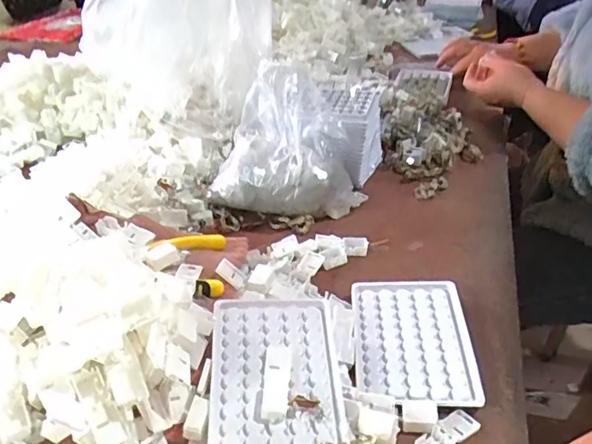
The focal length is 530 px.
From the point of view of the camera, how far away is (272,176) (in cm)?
58.1

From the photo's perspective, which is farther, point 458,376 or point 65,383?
point 458,376

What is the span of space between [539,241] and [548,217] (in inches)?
2.43

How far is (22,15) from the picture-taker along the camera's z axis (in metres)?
1.588

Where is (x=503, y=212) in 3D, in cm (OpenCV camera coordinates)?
(23.8, -1.0, 60.5)

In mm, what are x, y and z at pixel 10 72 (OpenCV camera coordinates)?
(-446, -233, 823)

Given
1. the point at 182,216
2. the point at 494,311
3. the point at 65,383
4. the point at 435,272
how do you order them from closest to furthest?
the point at 65,383 < the point at 494,311 < the point at 435,272 < the point at 182,216

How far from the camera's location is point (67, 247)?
0.440 m

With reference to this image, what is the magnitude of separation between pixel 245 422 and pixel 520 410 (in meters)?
0.206

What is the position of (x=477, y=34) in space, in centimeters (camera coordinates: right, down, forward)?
(41.1, -42.5, 119.5)

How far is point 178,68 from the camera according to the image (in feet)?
2.492

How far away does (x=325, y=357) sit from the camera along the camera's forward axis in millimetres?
405

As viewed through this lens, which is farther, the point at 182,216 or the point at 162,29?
the point at 162,29

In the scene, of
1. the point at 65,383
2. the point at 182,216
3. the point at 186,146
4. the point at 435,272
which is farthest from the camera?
the point at 186,146

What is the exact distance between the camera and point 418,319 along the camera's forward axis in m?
0.461

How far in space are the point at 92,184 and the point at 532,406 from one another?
0.824m

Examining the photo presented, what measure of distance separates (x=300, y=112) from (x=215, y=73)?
0.674 feet

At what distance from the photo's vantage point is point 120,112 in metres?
0.781

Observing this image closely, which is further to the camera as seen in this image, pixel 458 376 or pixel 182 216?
pixel 182 216

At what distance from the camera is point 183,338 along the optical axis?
14.38 inches

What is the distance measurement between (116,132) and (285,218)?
1.006ft

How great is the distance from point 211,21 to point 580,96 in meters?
0.552

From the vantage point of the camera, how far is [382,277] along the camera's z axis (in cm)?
52.9
